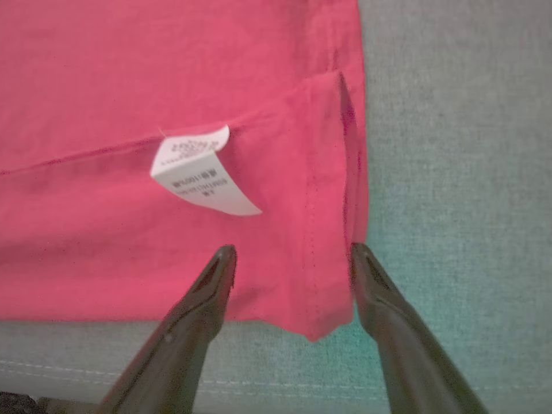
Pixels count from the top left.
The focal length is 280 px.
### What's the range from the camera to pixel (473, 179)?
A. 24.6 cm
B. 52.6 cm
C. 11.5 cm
C.

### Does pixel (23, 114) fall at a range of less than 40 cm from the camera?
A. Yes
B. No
A.

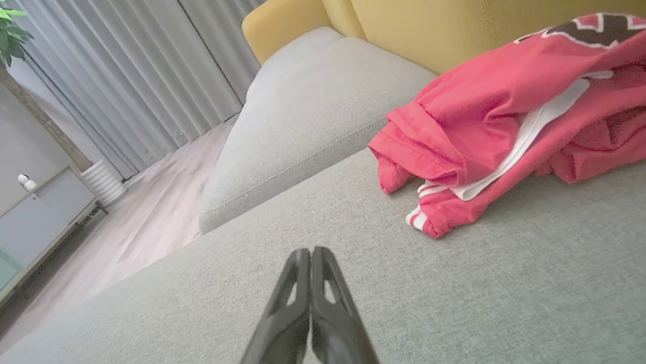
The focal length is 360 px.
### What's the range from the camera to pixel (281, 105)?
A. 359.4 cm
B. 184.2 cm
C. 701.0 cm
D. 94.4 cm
D.

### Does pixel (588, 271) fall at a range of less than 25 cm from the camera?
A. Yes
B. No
A.

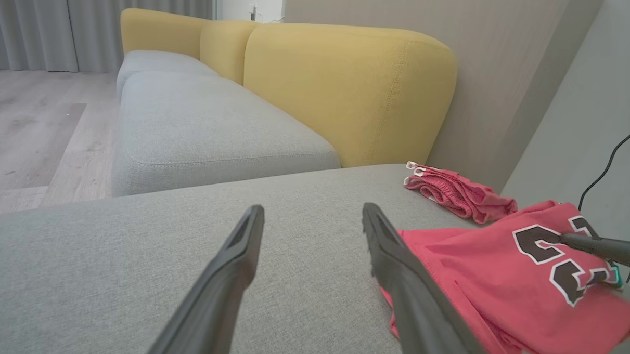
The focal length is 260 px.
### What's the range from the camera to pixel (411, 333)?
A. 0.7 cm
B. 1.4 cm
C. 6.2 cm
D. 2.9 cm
C.

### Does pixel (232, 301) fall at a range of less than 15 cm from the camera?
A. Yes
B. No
A.

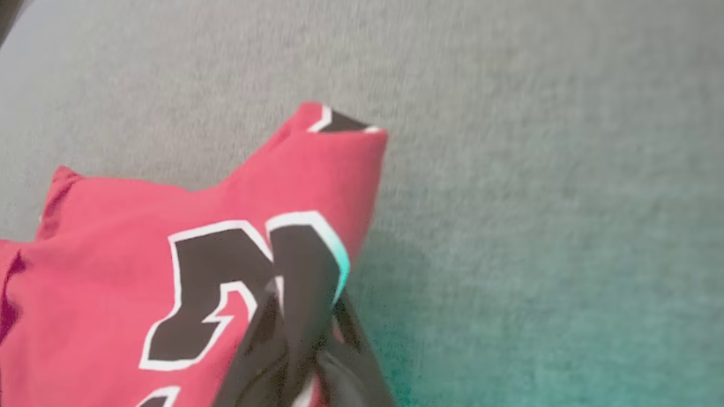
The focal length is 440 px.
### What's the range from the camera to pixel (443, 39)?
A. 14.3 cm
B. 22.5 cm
A.

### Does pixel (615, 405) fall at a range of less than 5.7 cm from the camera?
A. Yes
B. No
B.

